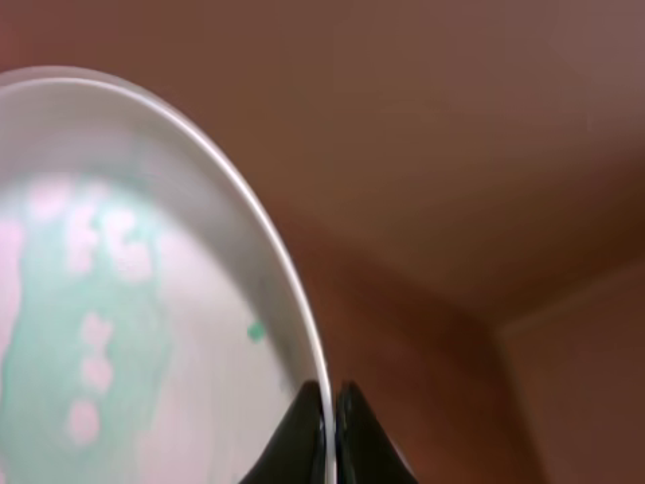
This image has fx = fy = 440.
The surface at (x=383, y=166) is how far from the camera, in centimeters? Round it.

60 cm

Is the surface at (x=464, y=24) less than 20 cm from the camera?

no

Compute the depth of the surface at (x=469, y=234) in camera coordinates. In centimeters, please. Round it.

71 cm

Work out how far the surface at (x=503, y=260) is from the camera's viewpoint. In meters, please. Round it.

0.76 m

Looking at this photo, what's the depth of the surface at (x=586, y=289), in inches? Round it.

31 in

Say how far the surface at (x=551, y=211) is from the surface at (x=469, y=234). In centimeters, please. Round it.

13 cm

